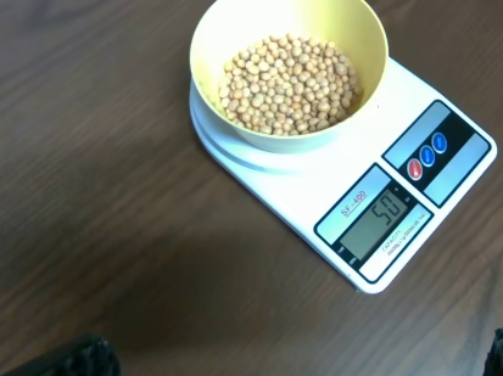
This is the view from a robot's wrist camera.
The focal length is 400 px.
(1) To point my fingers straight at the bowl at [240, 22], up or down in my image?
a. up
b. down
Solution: a
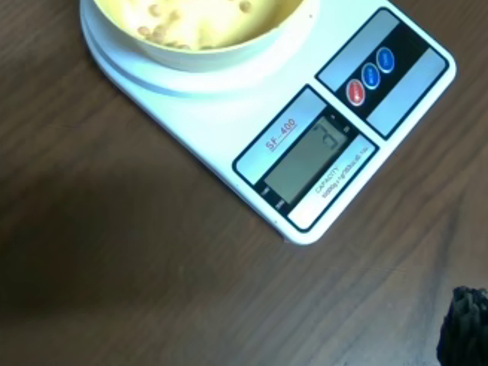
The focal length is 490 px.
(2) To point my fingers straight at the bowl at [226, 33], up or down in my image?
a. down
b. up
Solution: b
